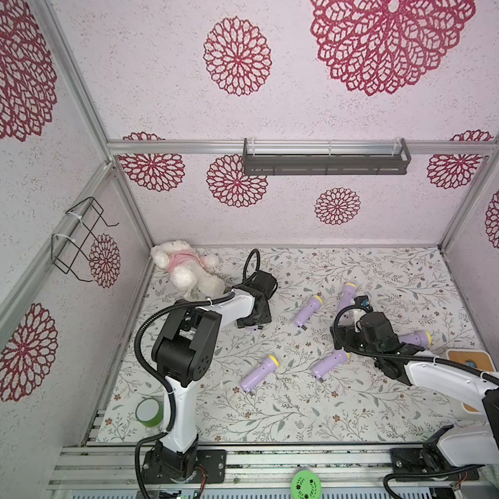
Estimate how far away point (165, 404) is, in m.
0.60
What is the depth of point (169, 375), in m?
0.58
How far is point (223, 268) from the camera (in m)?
1.18
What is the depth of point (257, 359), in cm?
93.2
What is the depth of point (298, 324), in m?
0.99
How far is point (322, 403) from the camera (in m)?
0.86
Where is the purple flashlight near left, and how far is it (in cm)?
(270, 363), 88.9 cm
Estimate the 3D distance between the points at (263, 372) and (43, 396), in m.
0.53
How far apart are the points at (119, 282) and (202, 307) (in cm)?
61.3
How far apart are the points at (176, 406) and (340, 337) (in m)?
0.43
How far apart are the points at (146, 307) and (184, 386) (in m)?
0.58
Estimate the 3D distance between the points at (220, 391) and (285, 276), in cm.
46.3
